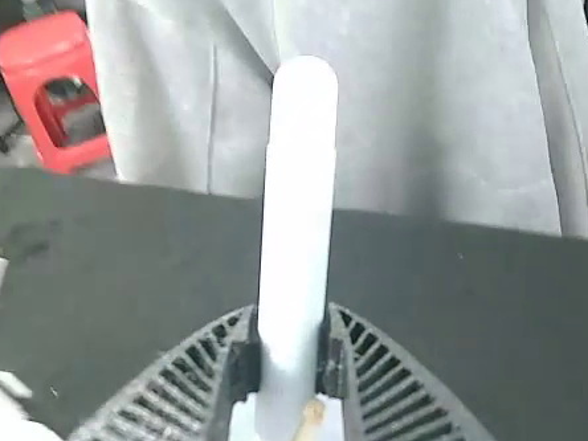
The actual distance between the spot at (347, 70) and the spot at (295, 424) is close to 50.1cm.
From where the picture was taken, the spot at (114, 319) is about 57.4cm away.
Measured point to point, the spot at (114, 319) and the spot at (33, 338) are 8.4cm apart.
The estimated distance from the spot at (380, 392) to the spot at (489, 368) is 36.5cm.
